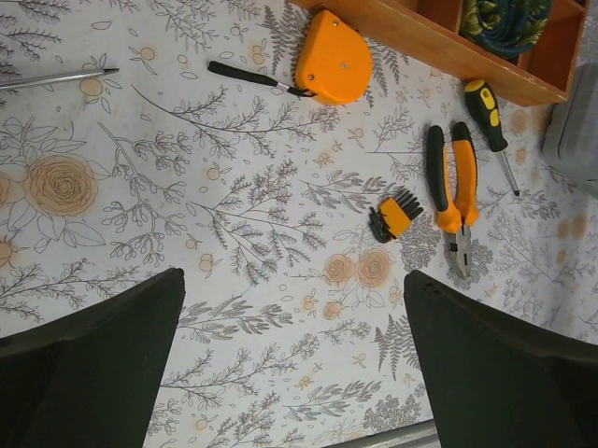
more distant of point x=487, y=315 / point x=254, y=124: point x=254, y=124
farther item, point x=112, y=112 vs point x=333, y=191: point x=333, y=191
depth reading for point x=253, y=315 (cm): 29.9
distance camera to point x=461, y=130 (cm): 35.9
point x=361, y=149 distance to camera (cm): 32.3
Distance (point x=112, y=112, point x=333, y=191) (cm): 17.7
